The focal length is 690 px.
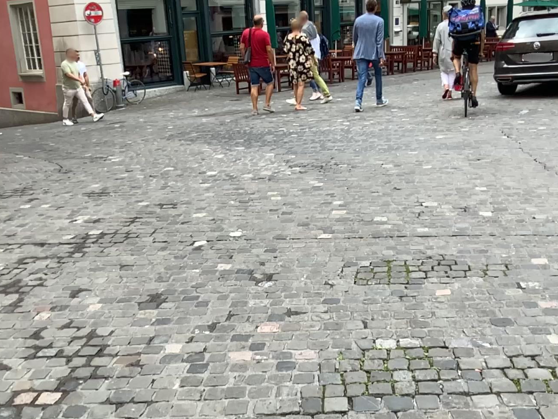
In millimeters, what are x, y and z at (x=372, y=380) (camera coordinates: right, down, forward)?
(389, 706, 2822)

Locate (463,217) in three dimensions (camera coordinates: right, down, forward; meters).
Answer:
(1.33, 0.06, 4.94)

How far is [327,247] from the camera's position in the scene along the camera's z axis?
14.8 ft

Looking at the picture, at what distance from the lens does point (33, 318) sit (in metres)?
3.71

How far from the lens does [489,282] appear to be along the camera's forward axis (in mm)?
3723

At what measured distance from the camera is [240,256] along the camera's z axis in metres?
4.43

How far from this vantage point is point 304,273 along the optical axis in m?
4.07

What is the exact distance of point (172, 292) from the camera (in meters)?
3.93

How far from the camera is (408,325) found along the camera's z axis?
3.30m

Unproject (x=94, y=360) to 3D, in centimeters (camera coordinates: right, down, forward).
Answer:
(-86, 70, 318)

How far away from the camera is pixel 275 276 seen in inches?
160

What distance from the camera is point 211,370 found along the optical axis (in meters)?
3.00
